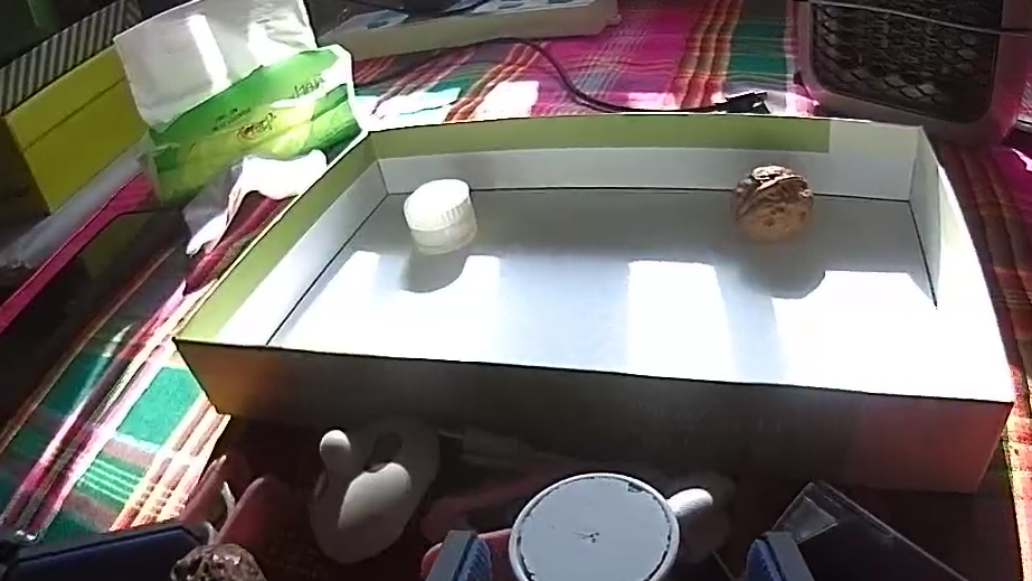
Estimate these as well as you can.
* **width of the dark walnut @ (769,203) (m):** 0.03
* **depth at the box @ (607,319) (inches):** 9
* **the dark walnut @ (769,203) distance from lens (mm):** 233
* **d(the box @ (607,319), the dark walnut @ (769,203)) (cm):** 7
